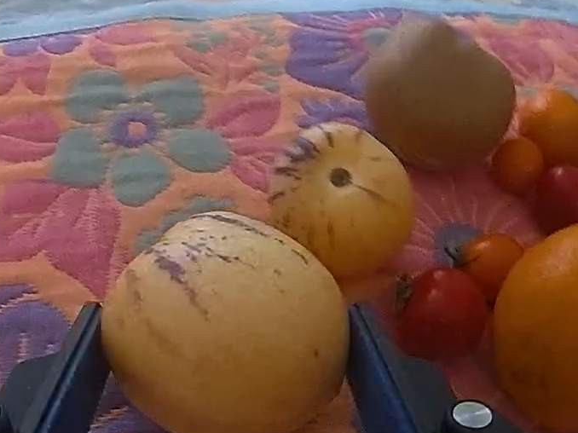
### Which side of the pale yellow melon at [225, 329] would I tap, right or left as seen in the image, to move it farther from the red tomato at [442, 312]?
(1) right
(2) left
1

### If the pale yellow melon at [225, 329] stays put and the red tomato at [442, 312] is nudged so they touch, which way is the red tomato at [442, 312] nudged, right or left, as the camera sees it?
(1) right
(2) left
2

